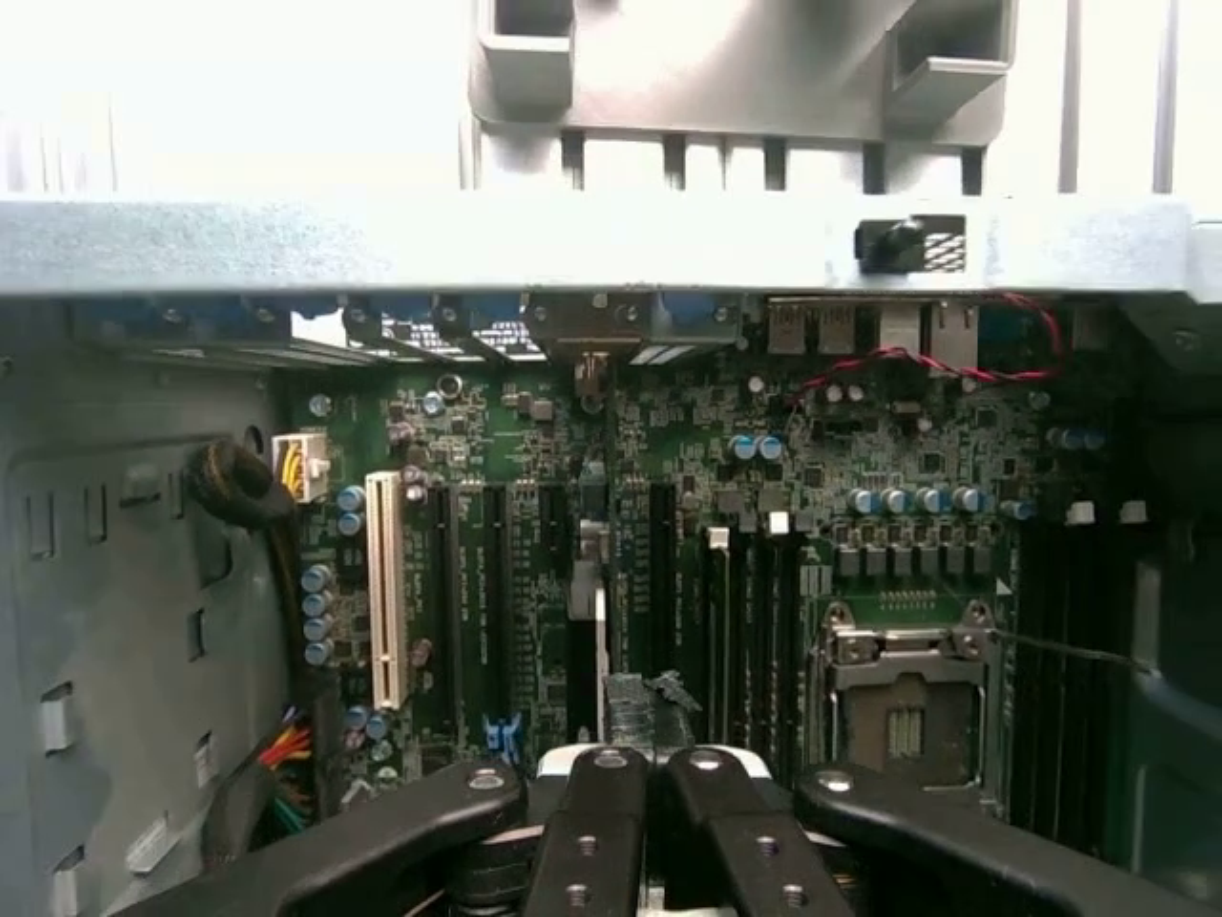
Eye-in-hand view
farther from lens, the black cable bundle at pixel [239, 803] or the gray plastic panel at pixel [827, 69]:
gray plastic panel
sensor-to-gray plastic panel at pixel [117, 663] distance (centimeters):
18.4
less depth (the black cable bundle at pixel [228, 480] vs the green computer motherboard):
black cable bundle
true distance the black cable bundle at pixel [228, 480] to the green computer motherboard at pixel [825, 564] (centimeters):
20.9
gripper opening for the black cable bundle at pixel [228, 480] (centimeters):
3.0
